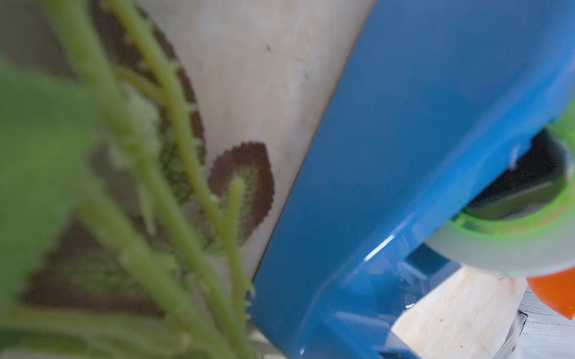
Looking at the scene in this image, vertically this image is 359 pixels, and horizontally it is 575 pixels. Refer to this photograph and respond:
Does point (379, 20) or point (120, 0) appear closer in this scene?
point (120, 0)

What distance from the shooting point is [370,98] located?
2.69 inches

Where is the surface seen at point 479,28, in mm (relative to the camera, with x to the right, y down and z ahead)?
(37, -27, 58)

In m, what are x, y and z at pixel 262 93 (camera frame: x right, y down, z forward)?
(-0.006, -0.018, 0.064)

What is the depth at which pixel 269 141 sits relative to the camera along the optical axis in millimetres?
68

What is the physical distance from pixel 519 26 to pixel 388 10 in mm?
28

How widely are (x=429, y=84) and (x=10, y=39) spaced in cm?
7.3

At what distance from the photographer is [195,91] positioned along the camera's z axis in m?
0.055

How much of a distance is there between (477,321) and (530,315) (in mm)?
305

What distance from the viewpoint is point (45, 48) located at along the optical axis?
1.70 inches

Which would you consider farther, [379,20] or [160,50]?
[379,20]

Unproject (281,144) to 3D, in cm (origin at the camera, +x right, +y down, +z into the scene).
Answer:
(-0.2, -0.8, 7.0)

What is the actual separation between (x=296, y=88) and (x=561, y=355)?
0.693 meters

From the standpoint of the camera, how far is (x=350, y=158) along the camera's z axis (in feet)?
0.219

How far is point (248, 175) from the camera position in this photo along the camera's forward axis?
2.52 inches

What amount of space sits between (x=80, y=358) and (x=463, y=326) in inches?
12.41

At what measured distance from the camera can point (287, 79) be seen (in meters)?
0.066

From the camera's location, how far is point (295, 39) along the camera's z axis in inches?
2.56

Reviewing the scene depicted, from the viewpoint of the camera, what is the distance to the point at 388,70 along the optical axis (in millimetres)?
67

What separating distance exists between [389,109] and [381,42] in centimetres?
1.7
